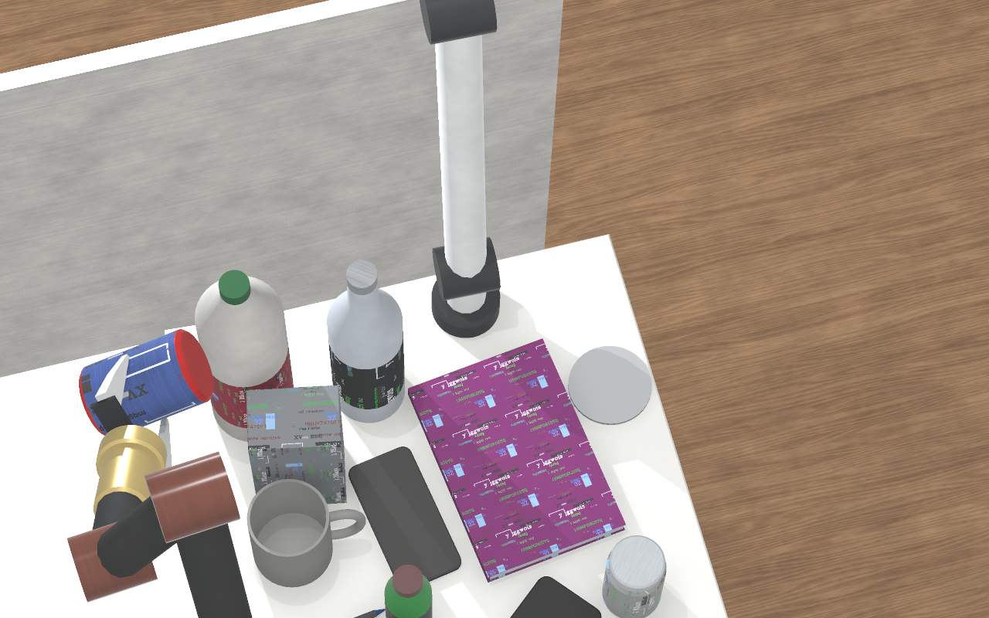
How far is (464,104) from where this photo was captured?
8.848ft

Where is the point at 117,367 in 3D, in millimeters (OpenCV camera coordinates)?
(-352, 54, 2694)

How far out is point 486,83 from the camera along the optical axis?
128.65 inches

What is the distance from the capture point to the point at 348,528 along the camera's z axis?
116.67 inches

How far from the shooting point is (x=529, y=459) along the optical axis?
3.011 metres

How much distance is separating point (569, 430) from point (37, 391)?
1.852 feet

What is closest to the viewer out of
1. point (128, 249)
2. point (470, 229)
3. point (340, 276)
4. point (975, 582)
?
point (470, 229)

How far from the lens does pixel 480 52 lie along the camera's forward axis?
2648 mm

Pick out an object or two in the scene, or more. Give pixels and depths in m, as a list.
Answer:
- phone (404,514): 2.995 m
- book (515,460): 3.011 m

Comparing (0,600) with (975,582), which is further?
(975,582)

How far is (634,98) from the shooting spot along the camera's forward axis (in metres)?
4.261

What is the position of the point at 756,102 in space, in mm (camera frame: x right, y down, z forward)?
(387, -305, 4262)

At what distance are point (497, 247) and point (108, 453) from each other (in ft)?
3.741

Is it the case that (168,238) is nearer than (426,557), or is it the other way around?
(426,557)

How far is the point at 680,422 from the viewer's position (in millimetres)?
4059

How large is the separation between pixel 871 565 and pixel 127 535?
1758mm

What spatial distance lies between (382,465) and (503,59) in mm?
506

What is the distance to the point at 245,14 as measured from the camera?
430.7 centimetres
